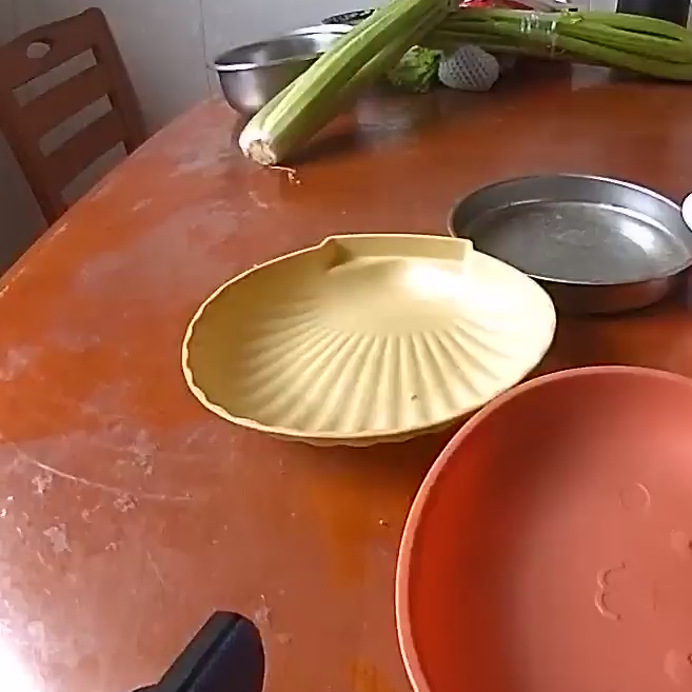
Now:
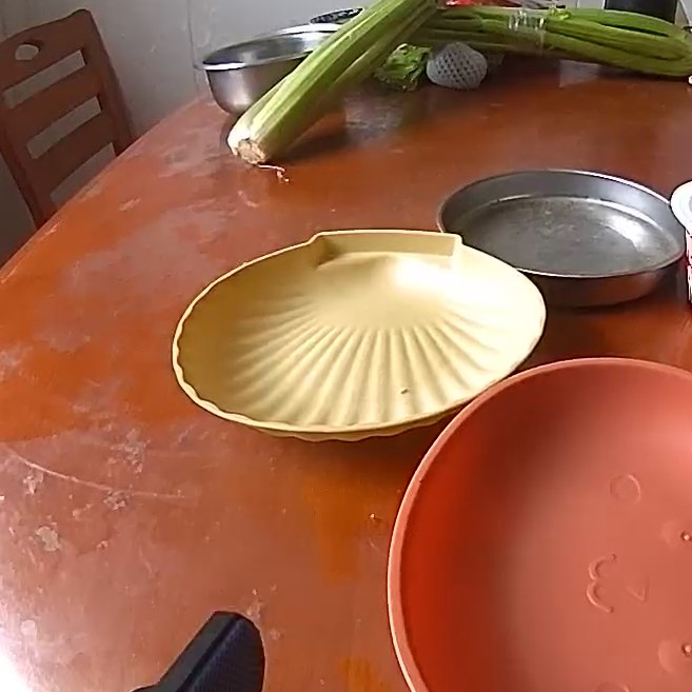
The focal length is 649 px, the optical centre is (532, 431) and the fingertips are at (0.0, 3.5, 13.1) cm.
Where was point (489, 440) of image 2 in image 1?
[498, 447]
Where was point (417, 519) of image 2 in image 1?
[426, 525]
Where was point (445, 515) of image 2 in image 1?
[453, 521]
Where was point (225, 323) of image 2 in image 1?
[236, 326]
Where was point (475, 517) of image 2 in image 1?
[484, 524]
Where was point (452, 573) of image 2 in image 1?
[459, 580]
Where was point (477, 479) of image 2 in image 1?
[486, 486]
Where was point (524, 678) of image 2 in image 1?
[530, 686]
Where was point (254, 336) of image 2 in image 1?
[264, 339]
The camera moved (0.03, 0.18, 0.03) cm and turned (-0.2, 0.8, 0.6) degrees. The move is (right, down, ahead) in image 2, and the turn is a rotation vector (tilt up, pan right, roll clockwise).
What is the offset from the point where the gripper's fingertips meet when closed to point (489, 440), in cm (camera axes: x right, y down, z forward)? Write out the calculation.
In image 1: (498, 447)
Lens distortion: small
Corrected for the turn = (498, 447) rotated by (0.2, -0.8, -0.6) degrees = (489, 445)
Shift in y = 445 - 440 = 5 px, too small to triangulate
Estimated depth ~ 20.6 cm
Right of the camera = (x - centre x) * depth / focal length = (489 - 532) * 20.6 / 649 = -1.4 cm
Down from the camera = (y - centre y) * depth / focal length = (440 - 431) * 20.6 / 649 = 0.3 cm
Offset = (right, down, depth) - fingertips = (-1.4, 0.3, 20.6) - (0.0, 3.5, 13.1) = (-1.4, -3.2, 7.5) cm
Between the fingers? no
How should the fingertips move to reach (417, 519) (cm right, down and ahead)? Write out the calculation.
In image 1: (426, 525)
Lens distortion: small
Corrected for the turn = (426, 525) rotated by (0.2, -0.8, -0.6) degrees = (418, 524)
Shift in y = 524 - 519 = 5 px, too small to triangulate
Estimated depth ~ 17.6 cm
Right of the camera = (x - centre x) * depth / focal length = (417 - 532) * 17.6 / 649 = -3.1 cm
Down from the camera = (y - centre y) * depth / focal length = (519 - 431) * 17.6 / 649 = 2.4 cm
Offset = (right, down, depth) - fingertips = (-3.1, 2.4, 17.6) - (0.0, 3.5, 13.1) = (-3.1, -1.1, 4.5) cm
Between the fingers? no
